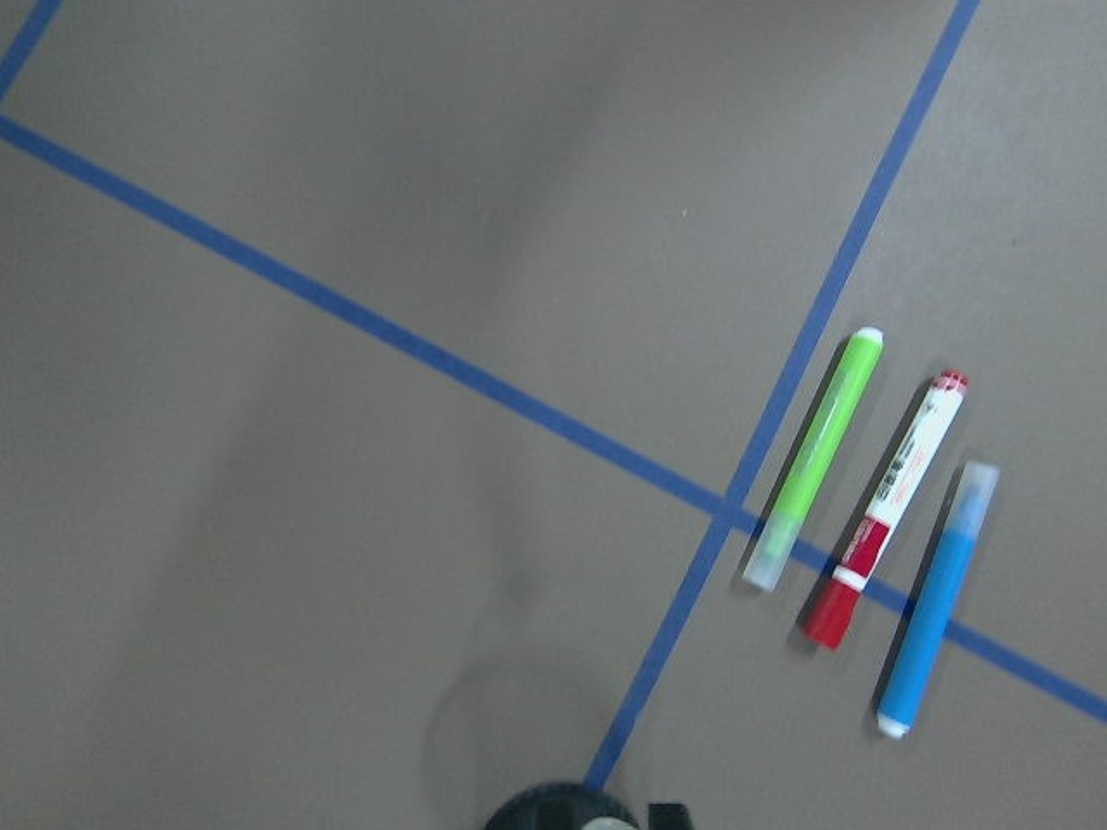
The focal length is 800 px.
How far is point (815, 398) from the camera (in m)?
0.393
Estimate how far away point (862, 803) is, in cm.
38.0
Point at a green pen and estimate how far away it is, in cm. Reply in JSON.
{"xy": [843, 393], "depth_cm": 38.3}
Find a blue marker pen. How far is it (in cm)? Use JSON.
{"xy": [896, 709], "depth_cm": 37.3}
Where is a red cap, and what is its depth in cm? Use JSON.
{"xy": [832, 614], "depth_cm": 37.4}
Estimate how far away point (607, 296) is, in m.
0.390
